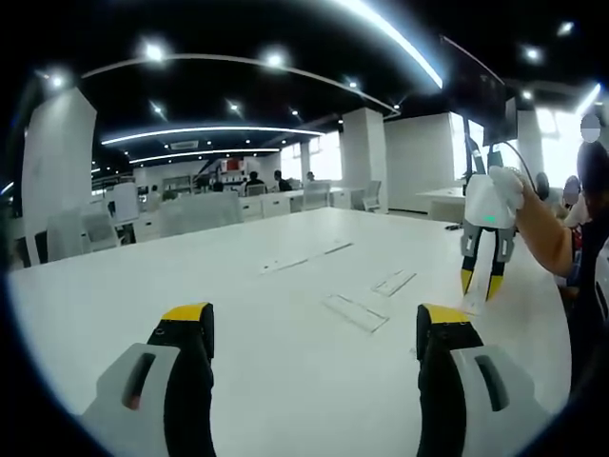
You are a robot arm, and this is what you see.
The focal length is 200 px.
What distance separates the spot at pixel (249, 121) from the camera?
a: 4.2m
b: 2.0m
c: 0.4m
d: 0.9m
a
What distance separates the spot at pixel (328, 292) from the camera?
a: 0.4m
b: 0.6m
a
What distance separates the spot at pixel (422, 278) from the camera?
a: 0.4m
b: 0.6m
a
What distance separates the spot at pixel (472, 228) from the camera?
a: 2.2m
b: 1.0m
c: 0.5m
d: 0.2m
d
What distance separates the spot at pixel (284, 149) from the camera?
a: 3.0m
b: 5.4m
b
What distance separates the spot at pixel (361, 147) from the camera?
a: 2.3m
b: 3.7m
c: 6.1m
b
